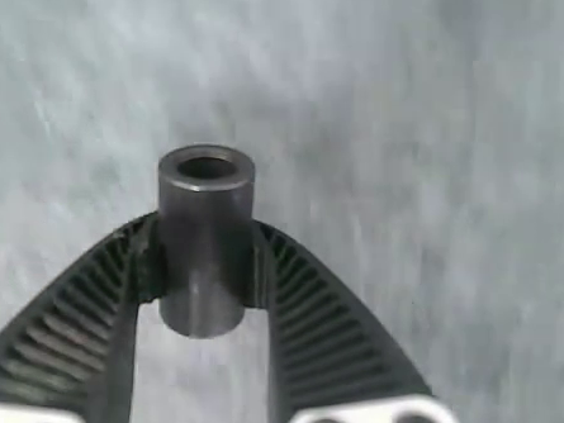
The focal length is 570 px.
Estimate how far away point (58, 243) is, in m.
0.175
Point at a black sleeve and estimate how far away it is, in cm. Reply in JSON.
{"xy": [203, 198], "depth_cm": 10.8}
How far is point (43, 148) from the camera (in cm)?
17.4
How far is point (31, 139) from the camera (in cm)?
17.3
